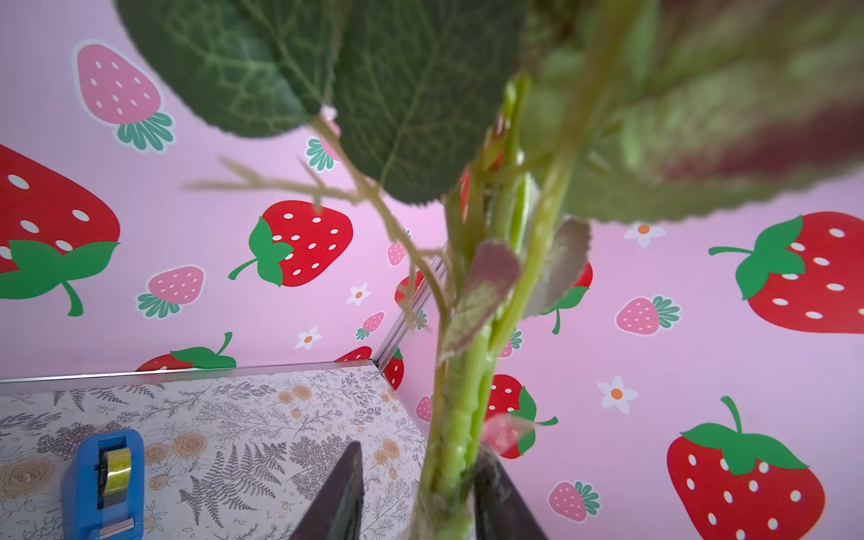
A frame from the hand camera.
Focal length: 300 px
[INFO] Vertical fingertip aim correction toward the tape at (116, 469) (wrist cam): down
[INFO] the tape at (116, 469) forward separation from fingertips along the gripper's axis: 0.138 metres
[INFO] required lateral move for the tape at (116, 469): left
